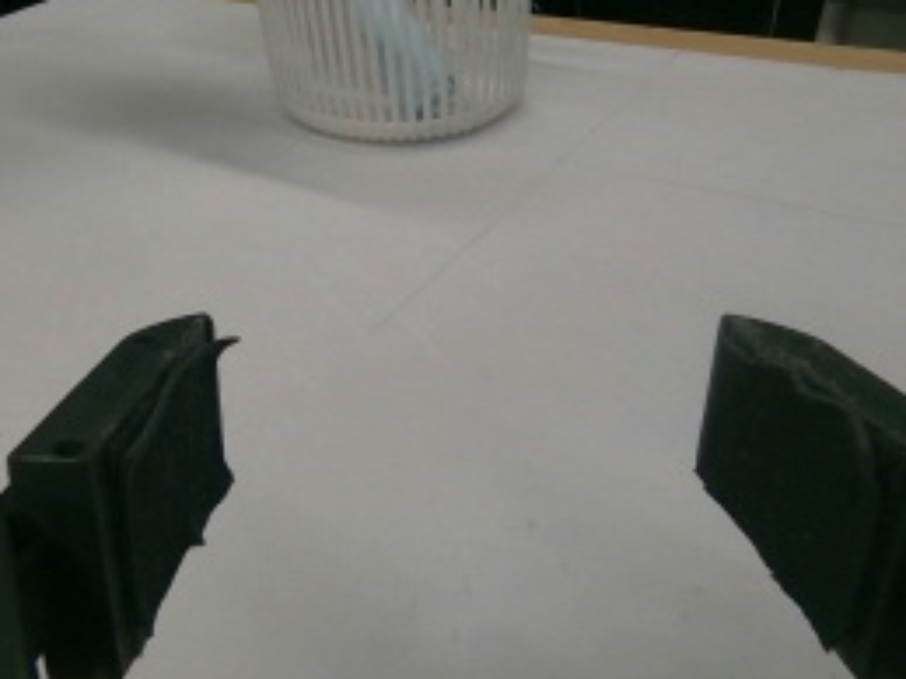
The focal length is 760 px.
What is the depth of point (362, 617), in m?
0.16
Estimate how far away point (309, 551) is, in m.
0.17
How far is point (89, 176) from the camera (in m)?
0.34
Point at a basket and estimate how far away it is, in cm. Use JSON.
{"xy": [393, 5], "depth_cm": 29.8}
